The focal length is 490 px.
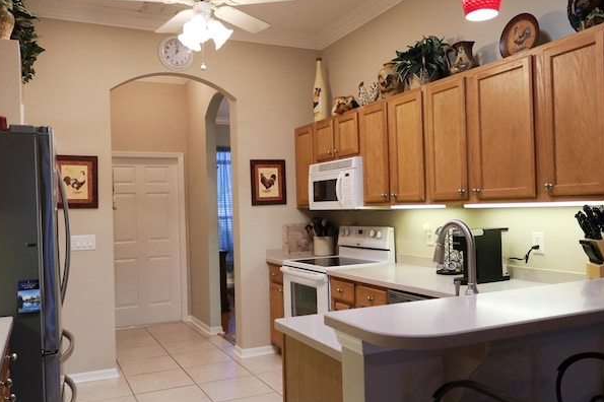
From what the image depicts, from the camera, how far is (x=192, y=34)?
2724 mm

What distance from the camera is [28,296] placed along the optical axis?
218 centimetres

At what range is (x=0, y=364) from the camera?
1.58 meters

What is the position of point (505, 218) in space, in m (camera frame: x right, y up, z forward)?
(1.25, -0.11, 3.03)

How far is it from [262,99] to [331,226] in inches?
54.7

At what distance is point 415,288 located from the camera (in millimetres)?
2798

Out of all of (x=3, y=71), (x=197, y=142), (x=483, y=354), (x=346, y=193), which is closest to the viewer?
(x=483, y=354)

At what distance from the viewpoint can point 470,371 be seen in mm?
1387

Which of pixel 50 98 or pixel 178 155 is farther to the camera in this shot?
pixel 178 155

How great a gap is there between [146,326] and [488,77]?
16.1ft

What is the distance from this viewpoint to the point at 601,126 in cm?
217

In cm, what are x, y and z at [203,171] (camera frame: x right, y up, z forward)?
(-112, 34, 557)

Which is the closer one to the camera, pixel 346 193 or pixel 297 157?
pixel 346 193

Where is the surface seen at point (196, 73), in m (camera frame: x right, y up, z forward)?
(-0.95, 1.15, 4.44)

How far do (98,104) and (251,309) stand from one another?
2.25 m

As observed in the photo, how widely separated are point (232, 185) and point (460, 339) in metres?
3.74

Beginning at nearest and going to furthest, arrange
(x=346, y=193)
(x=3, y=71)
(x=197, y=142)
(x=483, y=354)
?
(x=483, y=354) < (x=3, y=71) < (x=346, y=193) < (x=197, y=142)

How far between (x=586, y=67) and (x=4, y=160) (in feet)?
8.67

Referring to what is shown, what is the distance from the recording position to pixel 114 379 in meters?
4.01

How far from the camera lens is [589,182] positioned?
2.21m

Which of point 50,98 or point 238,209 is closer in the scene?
point 50,98

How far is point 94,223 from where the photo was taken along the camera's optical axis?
159 inches

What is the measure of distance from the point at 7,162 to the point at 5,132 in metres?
0.14
